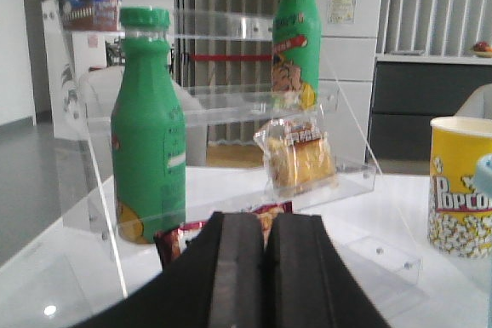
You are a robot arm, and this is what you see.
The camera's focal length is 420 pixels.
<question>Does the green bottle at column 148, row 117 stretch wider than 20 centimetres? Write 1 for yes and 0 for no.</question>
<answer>0</answer>
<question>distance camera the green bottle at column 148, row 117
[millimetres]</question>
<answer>360</answer>
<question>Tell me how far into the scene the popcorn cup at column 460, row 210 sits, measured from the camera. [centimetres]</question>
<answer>57.2</answer>
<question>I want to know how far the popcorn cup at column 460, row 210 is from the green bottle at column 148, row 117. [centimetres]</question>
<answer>43.6</answer>
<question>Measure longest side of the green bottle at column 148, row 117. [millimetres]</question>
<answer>204</answer>
